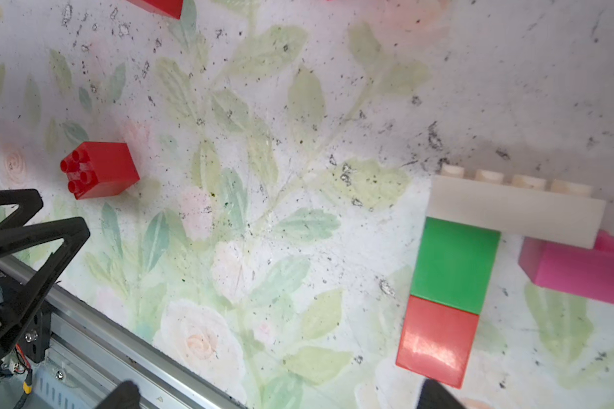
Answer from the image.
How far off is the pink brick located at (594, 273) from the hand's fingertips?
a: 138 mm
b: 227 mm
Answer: a
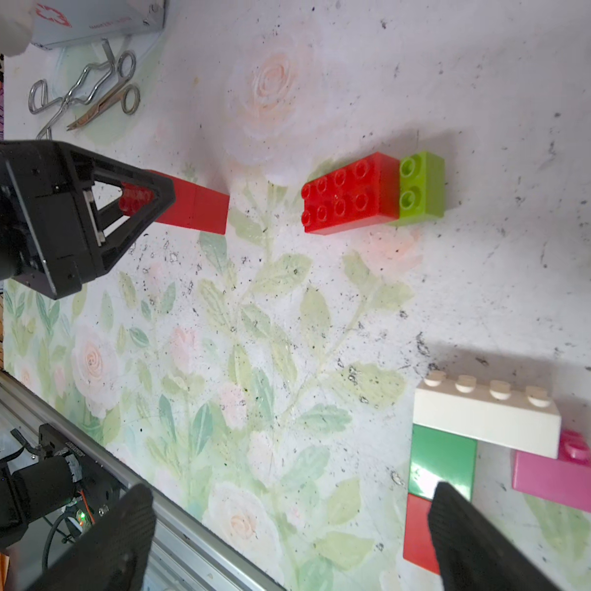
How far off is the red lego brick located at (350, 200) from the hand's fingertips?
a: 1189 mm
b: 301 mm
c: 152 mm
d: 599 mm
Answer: c
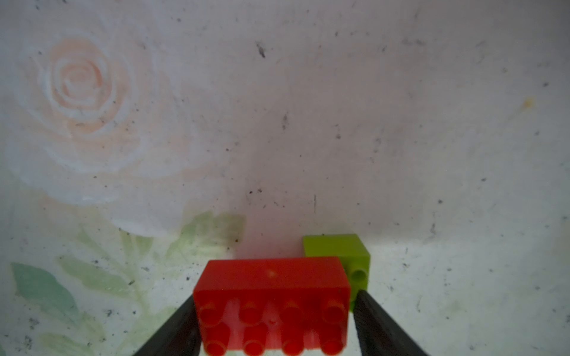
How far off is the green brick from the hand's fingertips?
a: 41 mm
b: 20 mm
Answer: a
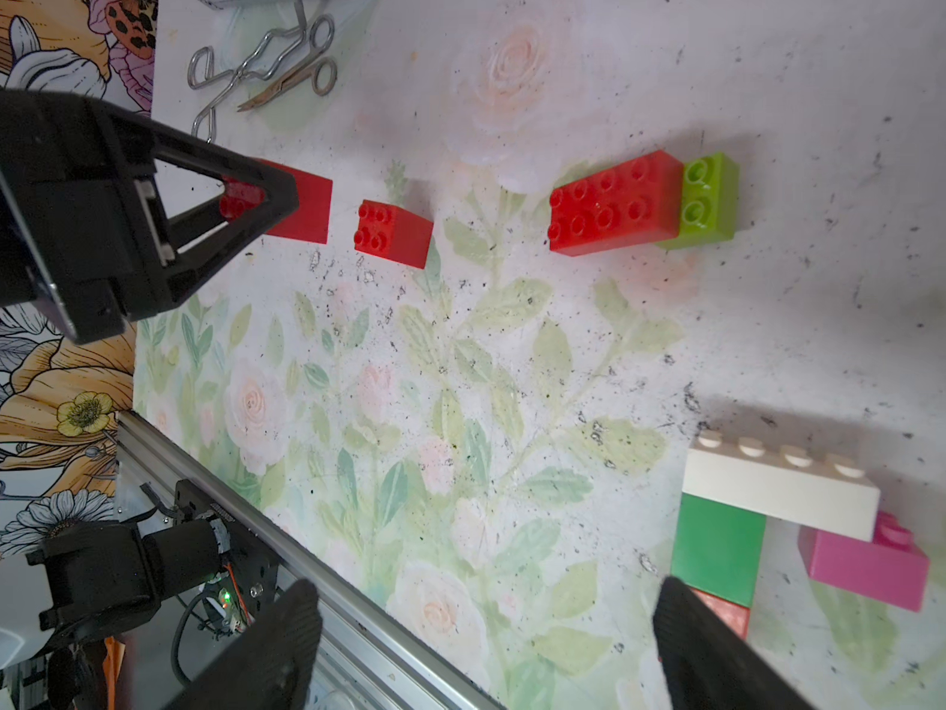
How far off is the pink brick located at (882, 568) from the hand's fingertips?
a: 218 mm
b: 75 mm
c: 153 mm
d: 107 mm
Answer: c
